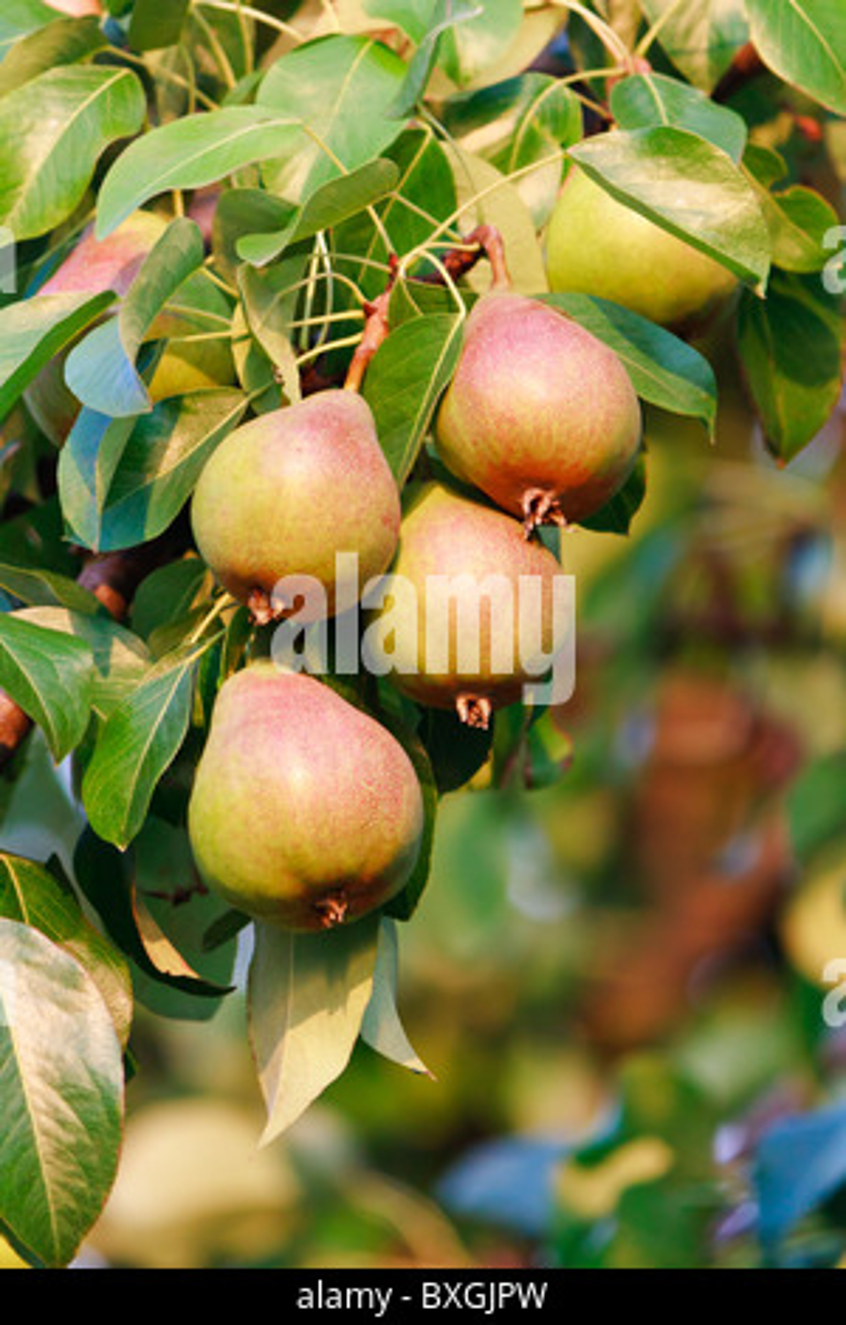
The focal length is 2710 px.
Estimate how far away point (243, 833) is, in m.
0.72
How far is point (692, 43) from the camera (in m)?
0.93
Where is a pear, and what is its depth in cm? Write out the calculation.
Location: (303, 804)
Edge pixels: (246, 669), (351, 920)
Span in pixels = √((351 − 246)² + (920 − 669)²) = 272 px
Physical span ≈ 7.3 cm
Depth = focal length × physical span ÷ span in pixels = 2710 × 7.3 ÷ 272 = 72.7 cm
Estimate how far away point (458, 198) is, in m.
0.85
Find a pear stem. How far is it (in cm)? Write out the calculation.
Location: (373, 331)
Edge pixels: (351, 390), (396, 257)
Span in pixels = √((396 − 351)² + (390 − 257)²) = 140 px
Physical span ≈ 4.1 cm
Depth = focal length × physical span ÷ span in pixels = 2710 × 4.1 ÷ 140 = 79.4 cm
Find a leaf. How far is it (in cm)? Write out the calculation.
Location: (305, 1010)
Edge pixels: (272, 1140), (328, 931)
Span in pixels = √((328 − 272)² + (1140 − 931)²) = 216 px
Physical span ≈ 6.2 cm
Depth = focal length × physical span ÷ span in pixels = 2710 × 6.2 ÷ 216 = 77.8 cm
